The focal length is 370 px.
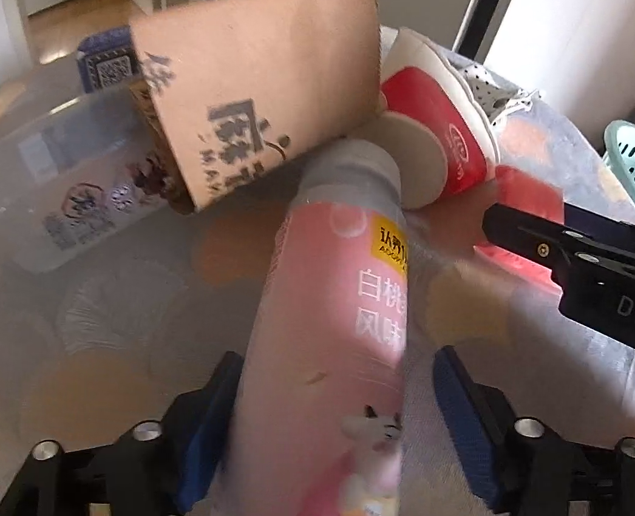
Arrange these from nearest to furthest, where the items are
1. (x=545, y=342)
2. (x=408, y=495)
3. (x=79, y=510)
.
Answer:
(x=79, y=510)
(x=408, y=495)
(x=545, y=342)

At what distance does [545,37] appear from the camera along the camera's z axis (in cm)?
50.7

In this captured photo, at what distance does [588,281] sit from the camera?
0.09 m

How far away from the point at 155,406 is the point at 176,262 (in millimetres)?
58

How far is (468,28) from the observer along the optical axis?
0.45 m

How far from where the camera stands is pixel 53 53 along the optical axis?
5.356ft

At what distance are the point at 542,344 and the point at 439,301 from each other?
0.182ft

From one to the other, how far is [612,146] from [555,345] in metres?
0.29

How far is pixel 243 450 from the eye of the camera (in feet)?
0.25

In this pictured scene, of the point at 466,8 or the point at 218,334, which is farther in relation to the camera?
the point at 466,8

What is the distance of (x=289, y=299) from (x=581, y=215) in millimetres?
159

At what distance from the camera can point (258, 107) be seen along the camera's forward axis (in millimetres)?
104

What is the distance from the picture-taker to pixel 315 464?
67mm

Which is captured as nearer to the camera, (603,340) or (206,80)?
(206,80)

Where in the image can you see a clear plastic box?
[62,183]

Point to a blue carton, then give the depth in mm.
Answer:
[105, 61], 132 mm

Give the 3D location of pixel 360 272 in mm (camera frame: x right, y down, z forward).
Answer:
(11, 4, 95)

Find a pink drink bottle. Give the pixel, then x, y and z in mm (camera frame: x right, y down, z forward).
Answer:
(323,396), at (1, 30, 77)

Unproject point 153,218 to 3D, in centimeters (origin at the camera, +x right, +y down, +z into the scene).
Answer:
(-7.3, -1.7, 15.4)

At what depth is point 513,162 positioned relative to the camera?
0.21m
